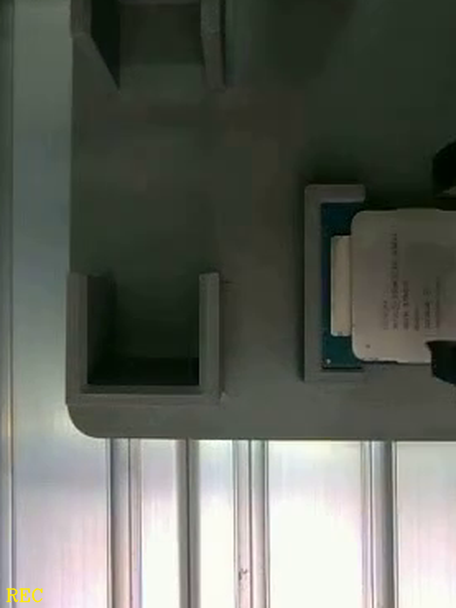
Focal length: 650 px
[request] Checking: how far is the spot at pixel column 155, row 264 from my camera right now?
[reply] 7.9 in
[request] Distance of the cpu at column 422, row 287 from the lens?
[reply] 7.3 in
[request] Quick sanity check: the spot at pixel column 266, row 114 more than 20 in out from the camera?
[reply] no
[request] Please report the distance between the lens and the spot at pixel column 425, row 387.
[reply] 7.8 in
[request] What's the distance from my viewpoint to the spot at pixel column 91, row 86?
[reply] 7.9 in
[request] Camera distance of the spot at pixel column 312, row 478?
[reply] 8.0 in
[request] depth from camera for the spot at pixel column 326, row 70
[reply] 7.9 in
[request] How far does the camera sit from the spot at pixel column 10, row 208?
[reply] 8.2 in
